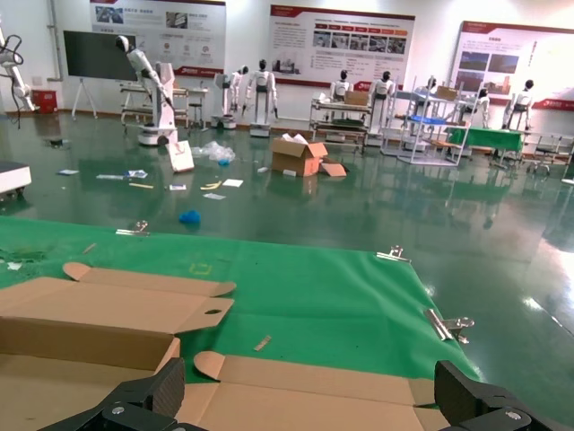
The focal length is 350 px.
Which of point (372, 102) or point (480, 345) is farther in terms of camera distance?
point (372, 102)

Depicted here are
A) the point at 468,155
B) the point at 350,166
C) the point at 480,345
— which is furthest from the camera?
the point at 468,155

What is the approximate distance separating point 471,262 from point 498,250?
380 mm

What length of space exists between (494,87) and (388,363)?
6430mm

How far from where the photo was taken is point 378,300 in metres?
0.631

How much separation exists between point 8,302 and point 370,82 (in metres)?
5.981

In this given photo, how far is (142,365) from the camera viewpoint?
43.0cm

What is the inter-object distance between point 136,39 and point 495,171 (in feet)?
19.509

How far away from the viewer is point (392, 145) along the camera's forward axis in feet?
19.071

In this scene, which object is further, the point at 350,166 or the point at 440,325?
the point at 350,166

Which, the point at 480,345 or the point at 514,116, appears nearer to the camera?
the point at 480,345

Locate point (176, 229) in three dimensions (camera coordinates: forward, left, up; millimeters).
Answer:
(2651, 849, -86)

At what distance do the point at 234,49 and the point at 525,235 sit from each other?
15.993 feet

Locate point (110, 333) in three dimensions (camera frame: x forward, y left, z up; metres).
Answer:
(0.430, 0.219, -0.142)

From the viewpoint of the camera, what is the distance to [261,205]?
10.551 feet

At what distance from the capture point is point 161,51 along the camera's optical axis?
18.426 ft

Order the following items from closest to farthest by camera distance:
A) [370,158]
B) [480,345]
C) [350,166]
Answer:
[480,345] < [350,166] < [370,158]

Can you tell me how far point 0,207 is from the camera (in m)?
2.648

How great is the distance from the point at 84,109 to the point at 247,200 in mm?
4661

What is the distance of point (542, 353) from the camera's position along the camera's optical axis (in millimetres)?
1593

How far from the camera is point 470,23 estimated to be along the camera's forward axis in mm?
5380

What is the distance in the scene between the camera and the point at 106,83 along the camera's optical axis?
5906mm

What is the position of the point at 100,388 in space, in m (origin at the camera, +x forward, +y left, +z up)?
(0.405, 0.220, -0.198)
